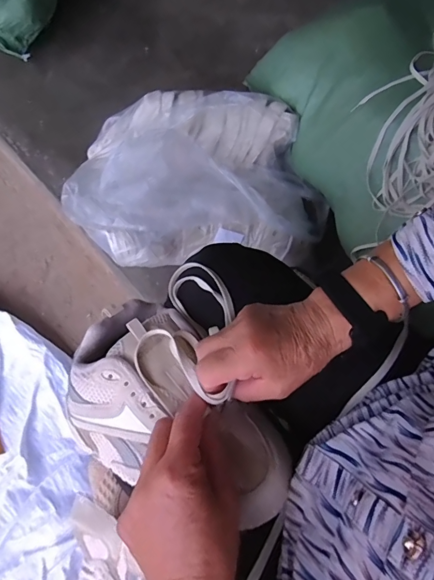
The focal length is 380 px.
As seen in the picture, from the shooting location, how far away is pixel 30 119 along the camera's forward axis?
37.17 inches

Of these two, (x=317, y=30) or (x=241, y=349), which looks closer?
(x=241, y=349)

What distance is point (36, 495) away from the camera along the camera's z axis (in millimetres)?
722

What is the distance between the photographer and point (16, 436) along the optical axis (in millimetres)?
757

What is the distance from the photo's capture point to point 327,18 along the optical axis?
654mm

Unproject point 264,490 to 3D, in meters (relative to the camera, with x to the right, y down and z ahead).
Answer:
(0.044, 0.160, 0.353)

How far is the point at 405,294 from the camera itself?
0.30 meters

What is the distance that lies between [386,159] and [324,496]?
485 millimetres

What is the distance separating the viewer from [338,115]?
66.5 cm

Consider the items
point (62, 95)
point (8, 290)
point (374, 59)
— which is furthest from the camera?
point (62, 95)

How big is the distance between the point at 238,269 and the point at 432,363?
0.24 metres

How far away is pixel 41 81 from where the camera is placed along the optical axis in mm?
964

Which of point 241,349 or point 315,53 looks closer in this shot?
point 241,349

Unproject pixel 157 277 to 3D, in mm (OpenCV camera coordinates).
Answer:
(-120, -36, 836)

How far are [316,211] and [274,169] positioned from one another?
13.8 centimetres

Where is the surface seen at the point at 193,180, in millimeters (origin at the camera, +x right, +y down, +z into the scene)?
(-39, -194, 644)

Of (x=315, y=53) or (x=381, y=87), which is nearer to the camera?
(x=381, y=87)

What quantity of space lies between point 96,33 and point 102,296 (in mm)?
759

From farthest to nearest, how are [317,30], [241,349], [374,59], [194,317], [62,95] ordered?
[62,95], [317,30], [374,59], [194,317], [241,349]

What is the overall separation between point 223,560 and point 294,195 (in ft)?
2.06

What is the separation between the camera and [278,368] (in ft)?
1.02

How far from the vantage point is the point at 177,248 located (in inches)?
28.44

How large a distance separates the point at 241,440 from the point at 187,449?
77 millimetres
